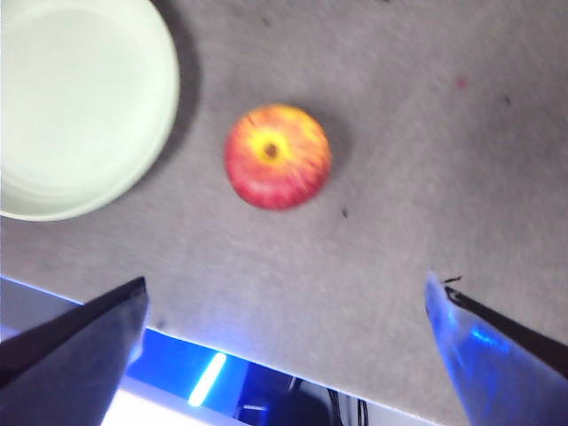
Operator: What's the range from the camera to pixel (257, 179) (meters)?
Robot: 0.249 meters
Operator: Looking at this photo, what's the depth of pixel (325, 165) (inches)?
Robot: 10.0 inches
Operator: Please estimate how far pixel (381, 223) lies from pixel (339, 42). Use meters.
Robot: 0.145 meters
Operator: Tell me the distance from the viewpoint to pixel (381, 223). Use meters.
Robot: 0.306 meters
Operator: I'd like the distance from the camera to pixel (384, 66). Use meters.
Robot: 0.311 meters
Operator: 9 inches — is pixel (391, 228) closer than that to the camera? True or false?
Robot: false
